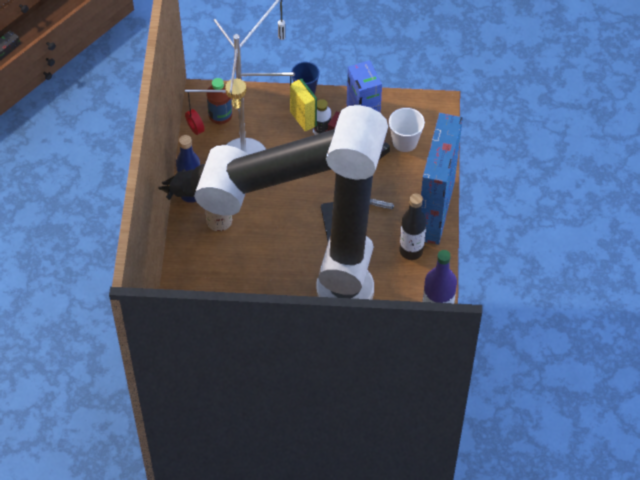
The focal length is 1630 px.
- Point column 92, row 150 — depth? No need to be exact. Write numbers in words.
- Five hundred forty centimetres
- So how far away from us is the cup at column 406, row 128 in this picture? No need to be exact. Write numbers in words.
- Four hundred twenty-nine centimetres
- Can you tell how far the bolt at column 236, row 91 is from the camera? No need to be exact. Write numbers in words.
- Three hundred seventy-five centimetres
